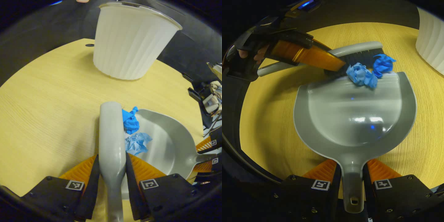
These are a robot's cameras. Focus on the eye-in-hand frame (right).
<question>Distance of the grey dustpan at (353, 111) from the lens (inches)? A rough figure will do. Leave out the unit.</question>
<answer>7</answer>
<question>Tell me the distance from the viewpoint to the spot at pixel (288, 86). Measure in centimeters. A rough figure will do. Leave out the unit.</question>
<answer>23</answer>
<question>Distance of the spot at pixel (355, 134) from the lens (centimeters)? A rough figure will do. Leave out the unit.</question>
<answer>16</answer>
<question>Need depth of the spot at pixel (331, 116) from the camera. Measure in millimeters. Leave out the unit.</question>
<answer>179</answer>
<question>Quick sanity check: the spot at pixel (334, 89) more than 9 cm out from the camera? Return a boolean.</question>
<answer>True</answer>
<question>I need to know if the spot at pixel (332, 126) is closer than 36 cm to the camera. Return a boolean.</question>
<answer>True</answer>
